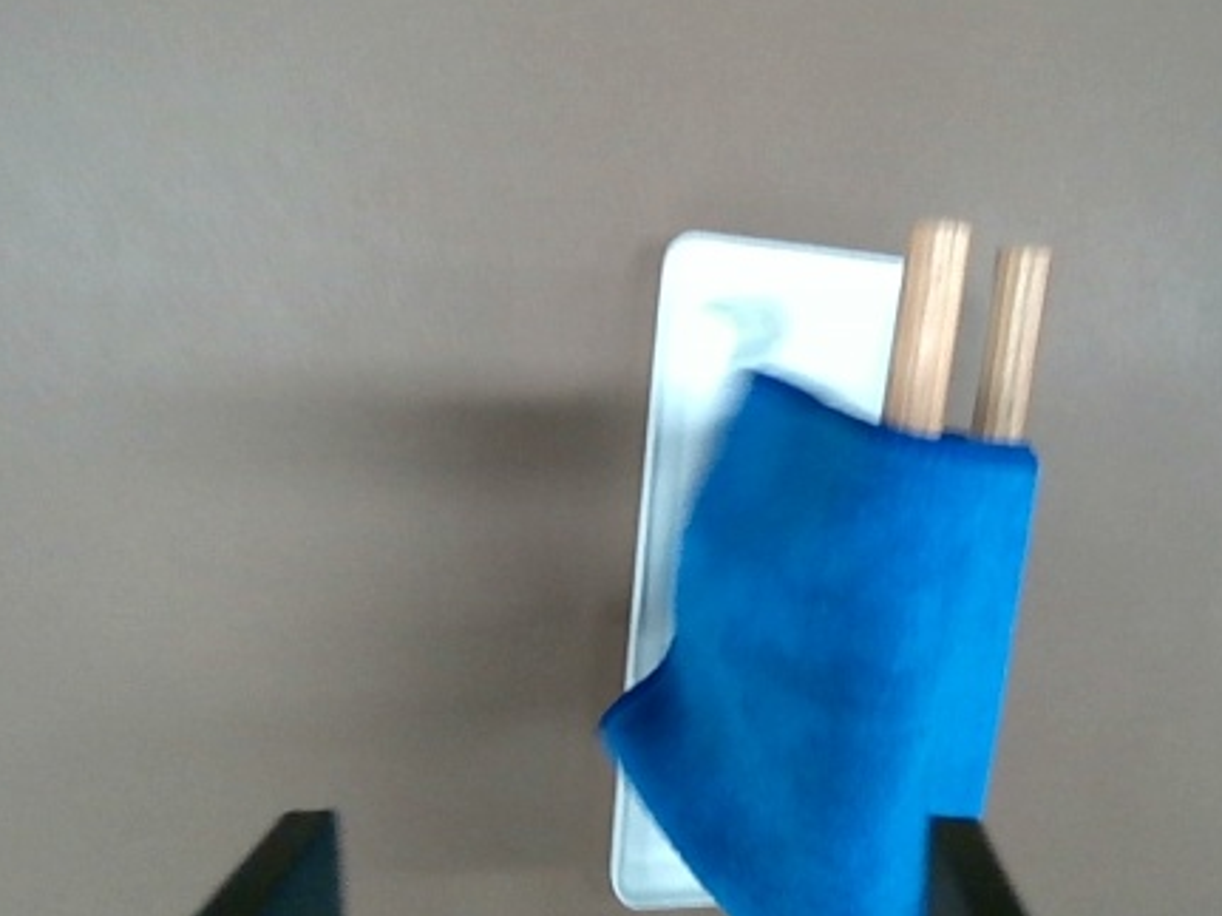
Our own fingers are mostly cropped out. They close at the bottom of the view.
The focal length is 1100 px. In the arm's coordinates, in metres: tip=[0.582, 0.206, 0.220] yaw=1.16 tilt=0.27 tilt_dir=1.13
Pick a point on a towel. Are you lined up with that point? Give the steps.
Towel: at (849, 693)
Going straight down, the gripper lands at: (500, 600)
Offset right in the image ≈ 0.075 m
Offset up in the image ≈ -0.003 m
Image right, in the arm's axes = (cos(yaw), sin(yaw)) = (cos(1.16), sin(1.16)) = (0.399, 0.917)
Image up, in the arm's axes = (-sin(yaw), cos(yaw)) = (-0.917, 0.399)
Move = offset right · image right + offset up · image up = 0.075 · (0.399, 0.917) + (-0.003) · (-0.917, 0.399) = (0.033, 0.068) m
Goal = tip + move = (0.582, 0.206) + (0.033, 0.068) = (0.615, 0.274) m
Length of the move = √(0.033² + 0.068²) = 0.076 m
Lined up (within 0.02 m)? 0.076 ≥ 0.02, so no
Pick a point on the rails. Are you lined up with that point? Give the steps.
Rails: at (934, 324)
Going straight down, the gripper lands at: (500, 600)
Offset right in the image ≈ 0.094 m
Offset up in the image ≈ 0.088 m
Image right, in the arm's axes = (cos(yaw), sin(yaw)) = (cos(1.16), sin(1.16)) = (0.399, 0.917)
Image up, in the arm's axes = (-sin(yaw), cos(yaw)) = (-0.917, 0.399)
Move = offset right · image right + offset up · image up = 0.094 · (0.399, 0.917) + 0.088 · (-0.917, 0.399) = (-0.043, 0.121) m
Goal = tip + move = (0.582, 0.206) + (-0.043, 0.121) = (0.539, 0.327) m
Length of the move = √((-0.043)² + 0.121²) = 0.128 m
Lined up (within 0.02 m)? 0.128 ≥ 0.02, so no
